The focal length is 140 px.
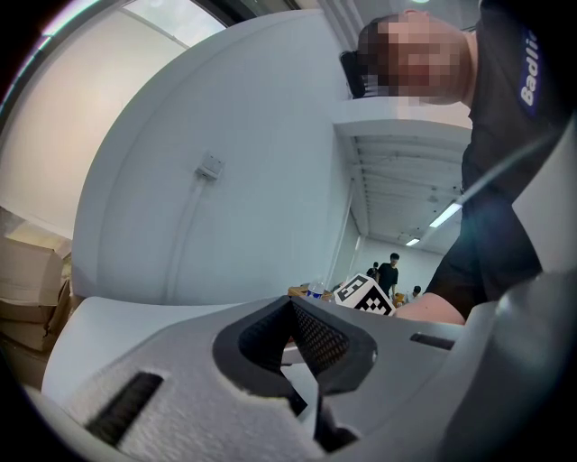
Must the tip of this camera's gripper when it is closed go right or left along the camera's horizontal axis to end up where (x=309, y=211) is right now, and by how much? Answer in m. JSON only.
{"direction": "right", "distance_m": 0.161}

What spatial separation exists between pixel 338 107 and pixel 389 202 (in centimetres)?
234.4

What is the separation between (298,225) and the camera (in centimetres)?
101.9

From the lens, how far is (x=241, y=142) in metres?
0.517

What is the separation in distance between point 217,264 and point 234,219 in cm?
21.3

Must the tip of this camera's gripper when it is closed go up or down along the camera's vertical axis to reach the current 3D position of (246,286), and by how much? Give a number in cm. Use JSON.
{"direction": "down", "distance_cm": 25.7}

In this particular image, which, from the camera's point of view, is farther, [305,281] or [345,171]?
[345,171]

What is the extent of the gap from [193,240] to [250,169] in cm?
39.5

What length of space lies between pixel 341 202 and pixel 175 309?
1.957 metres

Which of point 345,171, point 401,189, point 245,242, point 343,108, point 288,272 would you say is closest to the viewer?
point 245,242

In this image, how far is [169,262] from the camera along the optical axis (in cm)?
37.8

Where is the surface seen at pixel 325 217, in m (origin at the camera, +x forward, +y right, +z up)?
(1.412, 0.377, 0.141)

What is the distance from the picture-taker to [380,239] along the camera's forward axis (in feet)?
14.246

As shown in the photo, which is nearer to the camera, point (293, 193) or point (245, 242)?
point (245, 242)

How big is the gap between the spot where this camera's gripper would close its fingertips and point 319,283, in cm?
42.0

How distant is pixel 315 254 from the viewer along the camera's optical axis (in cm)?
139.7

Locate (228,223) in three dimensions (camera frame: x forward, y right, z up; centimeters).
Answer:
(55.9, -26.4, 3.0)

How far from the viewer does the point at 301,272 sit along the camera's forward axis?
1207 mm

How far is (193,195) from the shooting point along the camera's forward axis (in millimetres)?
418

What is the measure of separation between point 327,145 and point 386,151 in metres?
1.025

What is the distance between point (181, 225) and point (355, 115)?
1672mm

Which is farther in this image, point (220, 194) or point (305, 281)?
point (305, 281)

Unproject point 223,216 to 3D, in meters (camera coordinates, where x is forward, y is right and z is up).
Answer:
(0.533, -0.276, 0.059)

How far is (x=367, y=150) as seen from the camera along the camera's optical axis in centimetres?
161.8

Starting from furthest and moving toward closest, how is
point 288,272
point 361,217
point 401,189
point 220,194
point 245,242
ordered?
point 361,217 → point 401,189 → point 288,272 → point 245,242 → point 220,194

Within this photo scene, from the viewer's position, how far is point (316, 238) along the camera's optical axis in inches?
53.04

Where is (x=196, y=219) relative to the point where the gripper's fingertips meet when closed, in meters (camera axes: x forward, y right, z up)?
(0.337, -0.350, 0.093)
